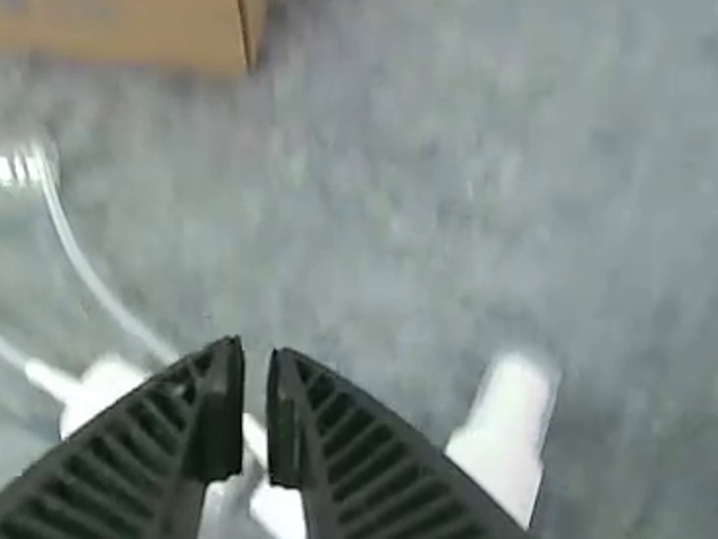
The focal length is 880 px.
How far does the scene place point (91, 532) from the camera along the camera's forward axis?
9.3cm

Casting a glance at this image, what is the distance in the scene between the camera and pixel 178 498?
10.4 cm

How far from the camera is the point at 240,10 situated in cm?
23.8

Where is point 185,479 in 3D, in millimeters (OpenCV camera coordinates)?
(-21, 25, 108)

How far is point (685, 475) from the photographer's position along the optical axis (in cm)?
21.7

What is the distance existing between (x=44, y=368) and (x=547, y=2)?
18.3 cm

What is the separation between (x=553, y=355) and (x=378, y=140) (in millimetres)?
78

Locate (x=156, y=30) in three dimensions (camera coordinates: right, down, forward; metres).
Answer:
(-0.058, -0.068, 0.249)

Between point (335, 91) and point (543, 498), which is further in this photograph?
point (335, 91)

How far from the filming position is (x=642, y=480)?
0.708ft

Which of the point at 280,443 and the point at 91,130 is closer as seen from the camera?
the point at 280,443

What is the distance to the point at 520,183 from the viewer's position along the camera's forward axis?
0.814 feet

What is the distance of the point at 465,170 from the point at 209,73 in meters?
0.082

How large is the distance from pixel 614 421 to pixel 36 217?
0.530 feet

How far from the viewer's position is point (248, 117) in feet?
0.842

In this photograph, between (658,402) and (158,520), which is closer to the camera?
(158,520)

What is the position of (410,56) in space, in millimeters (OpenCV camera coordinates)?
(15, -65, 266)

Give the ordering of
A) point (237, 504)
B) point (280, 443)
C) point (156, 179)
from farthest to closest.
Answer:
point (156, 179)
point (237, 504)
point (280, 443)

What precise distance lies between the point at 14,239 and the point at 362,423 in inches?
6.17

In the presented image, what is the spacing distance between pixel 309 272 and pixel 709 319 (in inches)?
4.08

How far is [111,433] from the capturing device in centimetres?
11.1

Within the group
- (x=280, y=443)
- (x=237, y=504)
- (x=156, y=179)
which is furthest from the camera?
(x=156, y=179)

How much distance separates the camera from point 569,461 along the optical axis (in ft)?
0.714
